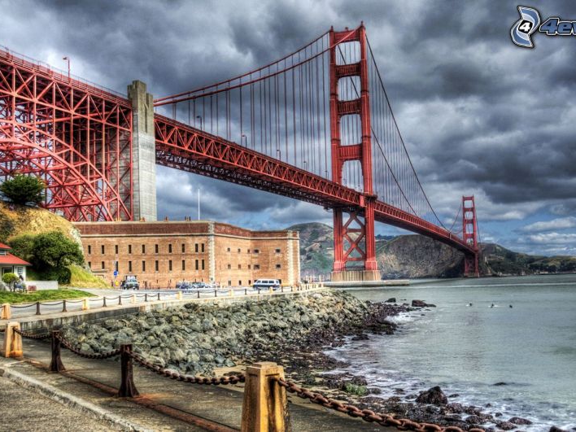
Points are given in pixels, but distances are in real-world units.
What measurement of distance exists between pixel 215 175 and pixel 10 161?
86.7ft

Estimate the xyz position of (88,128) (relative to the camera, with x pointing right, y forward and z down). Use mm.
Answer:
(-18671, 51740, -8213)

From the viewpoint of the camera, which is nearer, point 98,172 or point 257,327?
point 257,327

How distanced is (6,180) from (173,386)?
39.9m

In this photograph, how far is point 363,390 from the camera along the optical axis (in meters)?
15.8

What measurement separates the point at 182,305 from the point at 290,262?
4030 cm

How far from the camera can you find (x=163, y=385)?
1008 centimetres

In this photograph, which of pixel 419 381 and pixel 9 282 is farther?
pixel 9 282

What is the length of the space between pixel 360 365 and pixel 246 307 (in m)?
12.8

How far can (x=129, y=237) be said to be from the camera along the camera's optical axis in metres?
54.2

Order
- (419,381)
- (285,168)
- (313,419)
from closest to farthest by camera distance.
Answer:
(313,419) < (419,381) < (285,168)

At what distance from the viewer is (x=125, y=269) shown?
2152 inches

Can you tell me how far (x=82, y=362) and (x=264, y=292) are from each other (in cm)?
2941

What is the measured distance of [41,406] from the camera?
27.5ft

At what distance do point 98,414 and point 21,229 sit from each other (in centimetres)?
3592

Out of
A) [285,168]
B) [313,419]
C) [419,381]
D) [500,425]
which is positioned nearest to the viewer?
[313,419]

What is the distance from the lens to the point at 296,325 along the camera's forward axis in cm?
3173

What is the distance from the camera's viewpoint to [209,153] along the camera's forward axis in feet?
215

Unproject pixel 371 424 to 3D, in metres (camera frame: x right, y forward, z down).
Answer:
(1.20, 7.97, 3.01)

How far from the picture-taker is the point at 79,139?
56.1 m

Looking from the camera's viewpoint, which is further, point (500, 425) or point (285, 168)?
point (285, 168)

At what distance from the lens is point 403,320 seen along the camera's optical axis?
39214 mm

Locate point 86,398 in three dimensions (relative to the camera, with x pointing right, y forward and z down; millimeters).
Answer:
(-3186, 8756, 2884)
